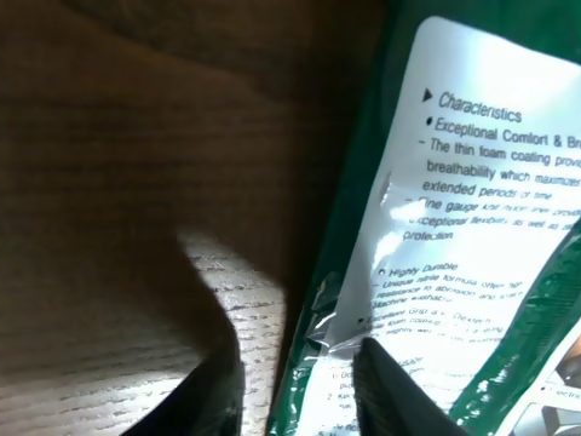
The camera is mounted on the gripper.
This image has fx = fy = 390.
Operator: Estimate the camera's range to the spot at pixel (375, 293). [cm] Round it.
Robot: 9 cm
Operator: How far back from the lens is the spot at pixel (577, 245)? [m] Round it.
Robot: 0.11 m
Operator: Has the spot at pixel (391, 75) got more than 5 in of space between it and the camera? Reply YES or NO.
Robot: NO
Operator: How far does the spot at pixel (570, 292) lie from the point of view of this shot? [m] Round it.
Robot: 0.12 m
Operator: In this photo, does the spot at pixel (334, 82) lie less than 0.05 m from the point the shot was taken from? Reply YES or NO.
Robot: NO
